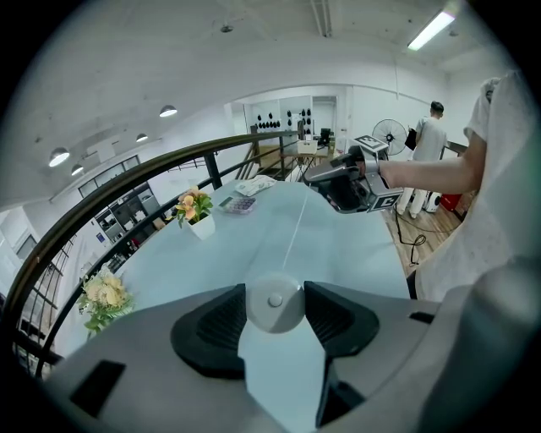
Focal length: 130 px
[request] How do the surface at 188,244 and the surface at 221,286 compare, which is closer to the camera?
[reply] The surface at 221,286.
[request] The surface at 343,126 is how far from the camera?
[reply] Roughly 2770 millimeters.
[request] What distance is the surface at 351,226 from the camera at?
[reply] Roughly 351 millimeters.
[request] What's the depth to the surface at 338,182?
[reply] Roughly 242 millimeters.
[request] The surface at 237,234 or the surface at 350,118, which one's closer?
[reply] The surface at 237,234.
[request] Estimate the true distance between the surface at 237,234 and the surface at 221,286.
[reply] Roughly 160 millimeters.
